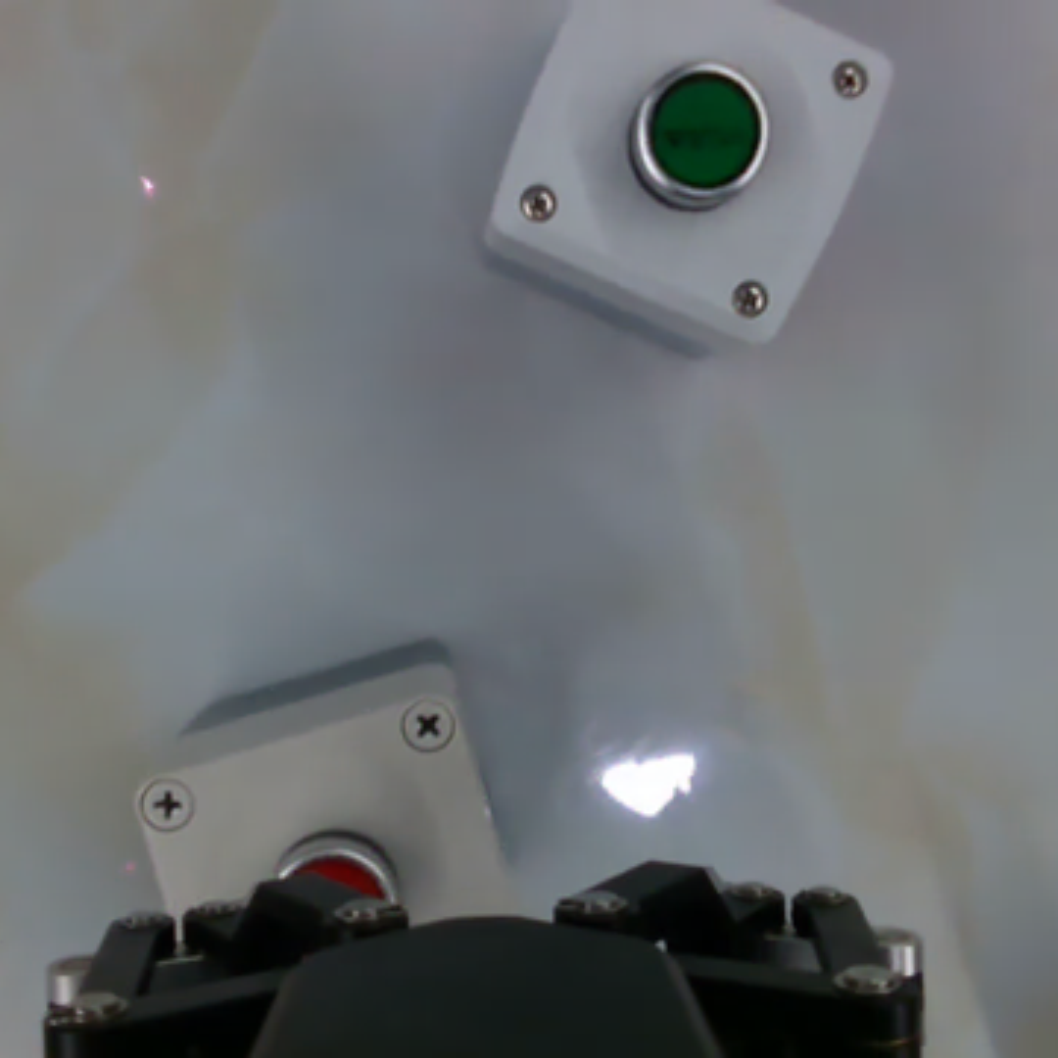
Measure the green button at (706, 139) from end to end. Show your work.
True size ≈ 2.5 cm
Endpoints: (706, 72), (706, 189)
Size in pixels = 189 − 72 = 117 px
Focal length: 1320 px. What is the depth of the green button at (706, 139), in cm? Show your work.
Depth = focal length × true size / size in pixels = 1320 × 2.5 / 117 = 28.2 cm
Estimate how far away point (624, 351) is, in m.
0.38
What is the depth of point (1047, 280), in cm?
37.9
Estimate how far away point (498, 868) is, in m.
0.30
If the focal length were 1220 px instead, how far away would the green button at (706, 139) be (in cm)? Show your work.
Depth = focal length × true size / size in pixels = 1220 × 2.5 / 117 = 26.1 cm
